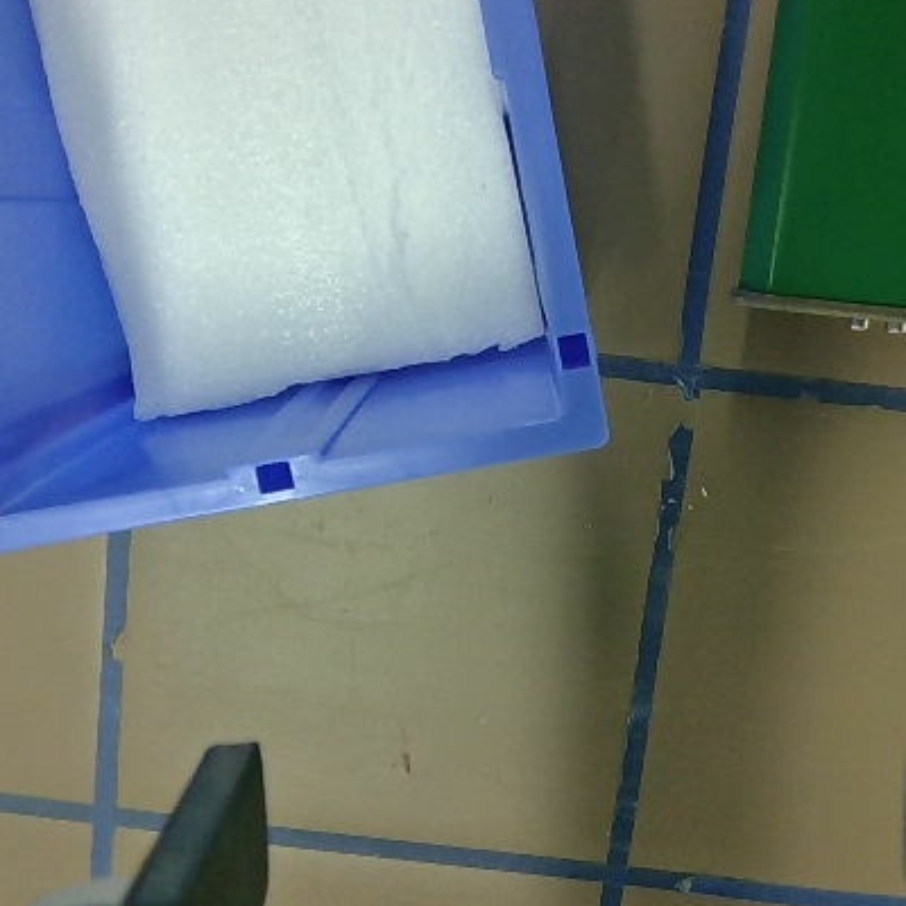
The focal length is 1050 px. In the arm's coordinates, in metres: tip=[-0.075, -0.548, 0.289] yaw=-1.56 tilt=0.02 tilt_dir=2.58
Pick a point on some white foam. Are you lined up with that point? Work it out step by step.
White foam: at (254, 7)
Spot straight below the gripper: (538, 428)
Offset right in the picture: about -0.105 m
Offset up in the picture: about 0.169 m
Picture right, in the arm's axes = (cos(yaw), sin(yaw)) = (cos(-1.56), sin(-1.56)) = (0.011, -1.000)
Picture up, in the arm's axes = (-sin(yaw), cos(yaw)) = (1.000, 0.011)
Move = offset right * picture right + offset up * picture up = -0.105 * (0.011, -1.000) + 0.169 * (1.000, 0.011) = (0.168, 0.107) m
Target = tip + move = (-0.075, -0.548) + (0.168, 0.107) = (0.093, -0.441) m
Distance to move = sqrt(0.168^2 + 0.107^2) = 0.199 m
Lined up (within 0.02 m)? 0.199 >= 0.02, so no
